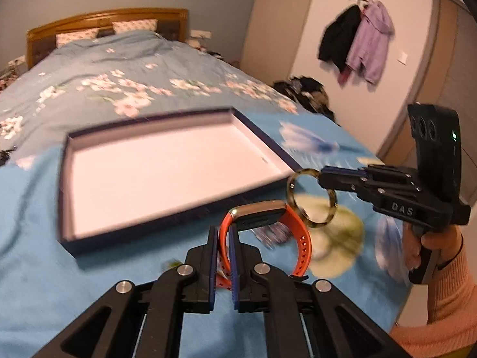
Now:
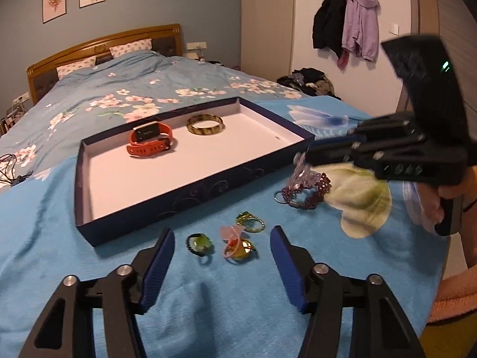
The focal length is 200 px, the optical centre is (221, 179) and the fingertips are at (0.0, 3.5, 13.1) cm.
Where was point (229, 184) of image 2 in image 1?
[210, 211]
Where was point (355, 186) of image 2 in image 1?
[331, 224]
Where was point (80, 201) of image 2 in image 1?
[61, 208]
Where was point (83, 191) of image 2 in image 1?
[65, 197]
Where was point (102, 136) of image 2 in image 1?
[89, 131]
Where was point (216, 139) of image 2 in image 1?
[204, 154]
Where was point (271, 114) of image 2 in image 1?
[262, 134]
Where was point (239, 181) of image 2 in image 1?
[219, 208]
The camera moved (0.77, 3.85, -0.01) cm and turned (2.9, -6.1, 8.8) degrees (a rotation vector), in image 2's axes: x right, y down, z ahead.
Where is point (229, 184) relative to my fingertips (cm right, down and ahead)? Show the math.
Match in image 1: (210, 211)
Lens distortion: small
Corrected for the turn = (210, 211) rotated by (-2.9, 6.1, -8.8) degrees = (237, 221)
Parallax in y = 221 − 184 = 37 px
Pixels from centre = 221 − 179 = 42 px
Depth = (focal length × move down − pixels from centre × move ahead) / parallax = (200 × 3.85 − 42 × (-0.01)) / 37 = (770 − (-0.42)) / 37 = 770.42 / 37 = 20.8 cm
Right of the camera = (x − centre x) × depth / focal length = (229 − 221) × 20.8 / 200 = 0.8 cm
Down from the camera = (y − centre y) × depth / focal length = (184 − 179) × 20.8 / 200 = 0.5 cm
From the fingertips = (right, down, depth) − fingertips = (0.8, 0.5, 20.8) − (0.0, 3.5, 13.1) = (0.8, -3.0, 7.7) cm
Is that point where the fingertips would close? no
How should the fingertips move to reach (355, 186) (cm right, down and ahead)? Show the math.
Match in image 1: (331, 224)
Lens distortion: too large to triangulate
Depth by eye ≈ 21.6 cm
Right of the camera ≈ 17.3 cm
Down from the camera ≈ 0.9 cm
From the fingertips = (right, down, depth) − fingertips = (17.3, 0.9, 21.6) − (0.0, 3.5, 13.1) = (17.3, -2.6, 8.5) cm
Is that point where the fingertips would close? no
